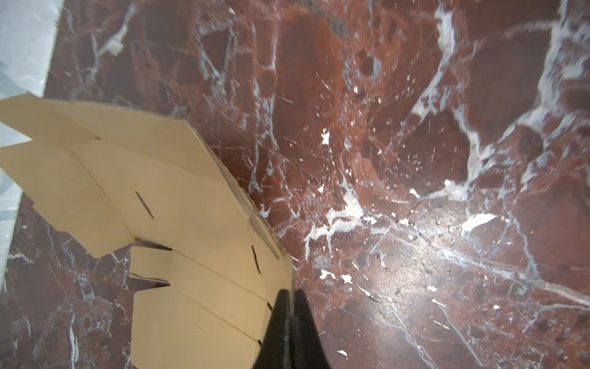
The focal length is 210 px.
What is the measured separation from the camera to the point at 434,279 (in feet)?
0.674

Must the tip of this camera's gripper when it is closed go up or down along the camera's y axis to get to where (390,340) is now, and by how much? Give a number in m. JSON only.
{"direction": "down", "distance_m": 0.106}

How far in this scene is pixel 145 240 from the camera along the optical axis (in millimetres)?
272

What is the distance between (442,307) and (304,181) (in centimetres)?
18.0

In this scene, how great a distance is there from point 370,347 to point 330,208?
149 mm

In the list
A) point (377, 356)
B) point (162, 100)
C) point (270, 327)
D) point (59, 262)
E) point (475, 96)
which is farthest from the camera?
point (59, 262)

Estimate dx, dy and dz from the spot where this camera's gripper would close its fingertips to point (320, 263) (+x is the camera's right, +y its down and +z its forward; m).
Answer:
(0.030, 0.032, 0.137)

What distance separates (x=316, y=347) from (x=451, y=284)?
0.208 m

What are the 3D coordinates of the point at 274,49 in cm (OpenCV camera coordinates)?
(-2.1, -13.3, 22.0)

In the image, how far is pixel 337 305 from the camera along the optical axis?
0.231 m

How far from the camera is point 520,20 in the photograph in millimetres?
170

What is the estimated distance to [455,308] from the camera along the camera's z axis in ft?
0.668

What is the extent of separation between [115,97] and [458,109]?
0.398m

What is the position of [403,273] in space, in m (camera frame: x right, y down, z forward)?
(0.111, 0.086, 0.212)

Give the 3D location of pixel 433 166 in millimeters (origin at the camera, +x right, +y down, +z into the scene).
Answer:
(132, -15, 196)

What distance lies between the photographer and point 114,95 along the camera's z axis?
0.275 meters

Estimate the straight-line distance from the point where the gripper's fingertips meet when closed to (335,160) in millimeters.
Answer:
149

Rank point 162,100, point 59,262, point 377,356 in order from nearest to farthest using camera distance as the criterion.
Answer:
point 377,356, point 162,100, point 59,262

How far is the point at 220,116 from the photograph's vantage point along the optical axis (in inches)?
9.52

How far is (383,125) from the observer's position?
20.2 centimetres

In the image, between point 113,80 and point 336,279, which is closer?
point 336,279

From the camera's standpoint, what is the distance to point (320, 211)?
0.225 m

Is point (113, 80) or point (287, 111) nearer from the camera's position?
point (287, 111)

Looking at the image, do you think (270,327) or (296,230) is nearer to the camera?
(270,327)

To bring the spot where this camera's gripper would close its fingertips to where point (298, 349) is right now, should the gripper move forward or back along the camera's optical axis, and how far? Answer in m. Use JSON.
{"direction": "back", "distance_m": 0.032}

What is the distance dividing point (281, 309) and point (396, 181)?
171 mm
